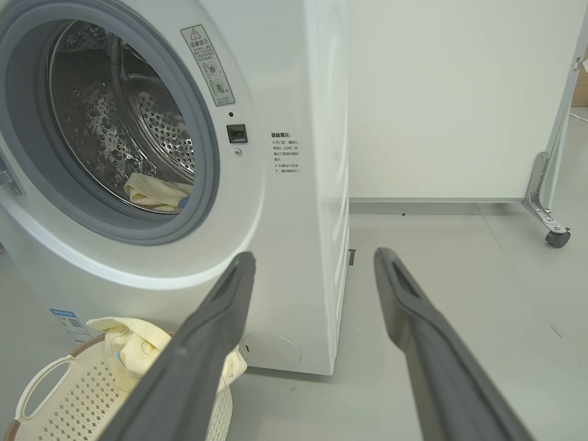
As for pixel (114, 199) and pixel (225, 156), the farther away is pixel (114, 199).
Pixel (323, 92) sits 13.4 in from the camera.
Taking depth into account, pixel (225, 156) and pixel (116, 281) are 12.9 in apart.
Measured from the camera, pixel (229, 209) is 16.9 in away.
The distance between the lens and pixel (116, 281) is 21.3 in.
